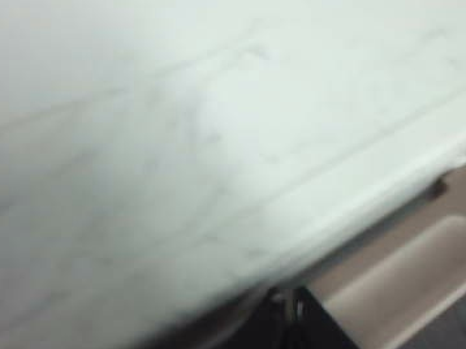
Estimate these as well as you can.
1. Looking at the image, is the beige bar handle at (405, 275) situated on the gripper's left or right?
Right
